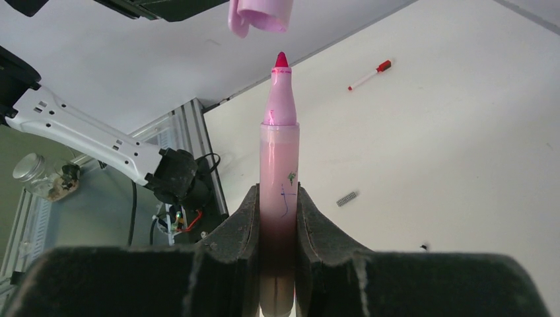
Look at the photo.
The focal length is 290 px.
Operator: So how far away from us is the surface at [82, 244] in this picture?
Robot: Roughly 639 millimeters from the viewpoint.
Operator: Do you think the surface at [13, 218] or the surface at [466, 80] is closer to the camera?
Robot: The surface at [466, 80] is the nearer one.
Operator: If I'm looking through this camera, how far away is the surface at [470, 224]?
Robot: About 413 millimeters from the camera.
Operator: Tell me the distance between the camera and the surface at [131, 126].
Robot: Its depth is about 776 millimeters.
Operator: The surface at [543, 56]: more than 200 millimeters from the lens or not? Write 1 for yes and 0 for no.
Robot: 1
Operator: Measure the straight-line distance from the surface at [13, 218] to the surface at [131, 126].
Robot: It's about 406 millimeters.
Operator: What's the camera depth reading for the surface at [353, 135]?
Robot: The depth is 555 millimeters.
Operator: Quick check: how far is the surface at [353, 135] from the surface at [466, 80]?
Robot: Approximately 235 millimeters.
